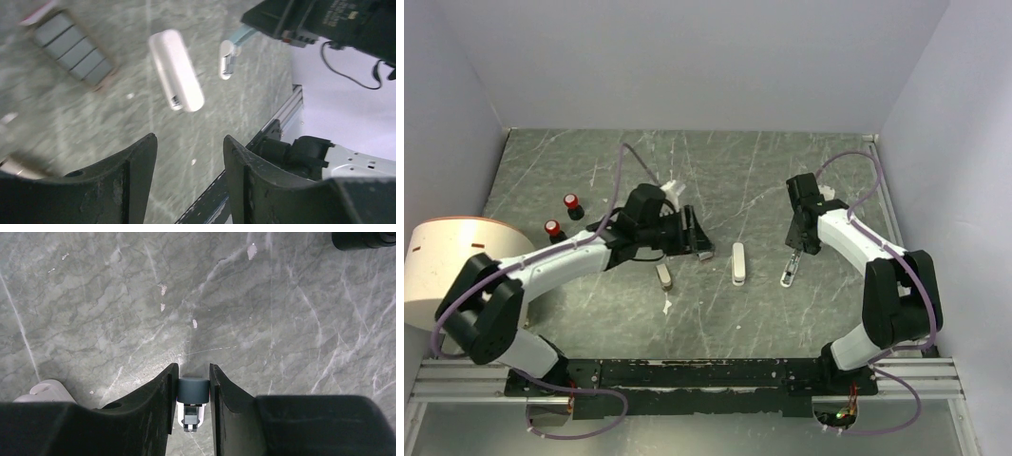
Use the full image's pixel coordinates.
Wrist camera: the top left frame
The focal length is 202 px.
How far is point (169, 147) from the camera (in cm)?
30.2
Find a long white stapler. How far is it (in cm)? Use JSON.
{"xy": [176, 70], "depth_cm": 24.0}
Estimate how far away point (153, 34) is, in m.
0.26
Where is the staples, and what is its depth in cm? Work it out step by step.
Location: (75, 51)
Edge pixels: (56, 62), (89, 30)
Size in the image = sqrt((89 - 56)**2 + (62 - 30)**2) = 46 px
Real size ~ 4.6 cm
Distance from the camera = focal length * real size / size in the image = 202 * 4.6 / 46 = 20.2 cm
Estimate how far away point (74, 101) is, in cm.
20.5
